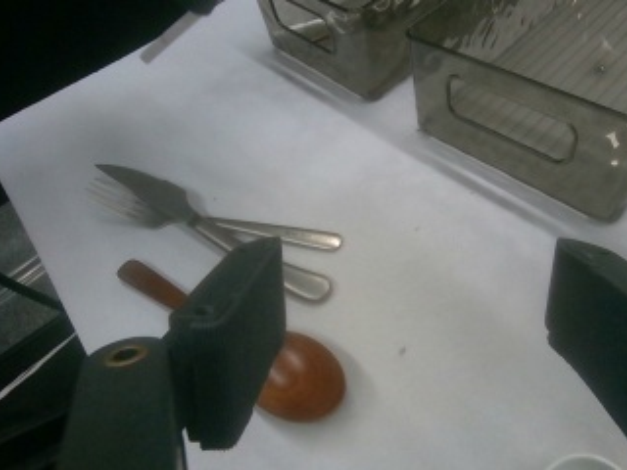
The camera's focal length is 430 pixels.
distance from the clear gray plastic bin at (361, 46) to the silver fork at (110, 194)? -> 21.5cm
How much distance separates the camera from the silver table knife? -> 30.4cm
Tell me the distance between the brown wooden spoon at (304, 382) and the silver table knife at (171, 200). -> 18.1cm
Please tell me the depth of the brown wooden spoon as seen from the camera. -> 19.9cm
